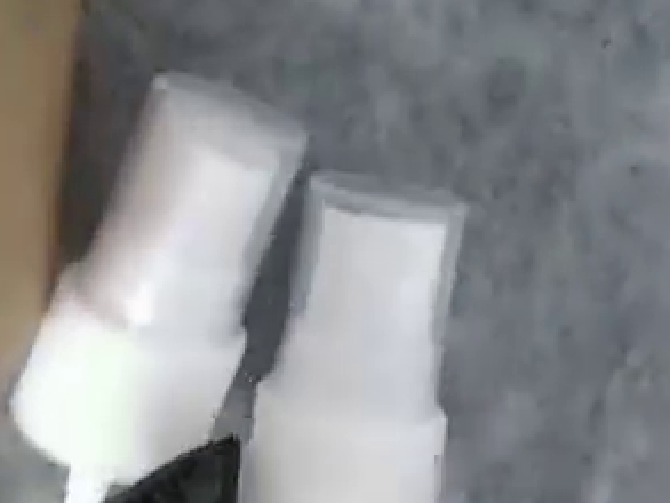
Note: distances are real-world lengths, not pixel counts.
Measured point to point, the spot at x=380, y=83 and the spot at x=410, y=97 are 0.4 cm apart.
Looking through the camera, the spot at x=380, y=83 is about 12.1 cm away.
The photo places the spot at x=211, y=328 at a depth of 11.5 cm.
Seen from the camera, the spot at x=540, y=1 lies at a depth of 11.9 cm.
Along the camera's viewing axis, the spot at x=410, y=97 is 12.1 cm out.
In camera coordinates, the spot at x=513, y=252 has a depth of 12.6 cm.
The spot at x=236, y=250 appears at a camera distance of 11.4 cm.
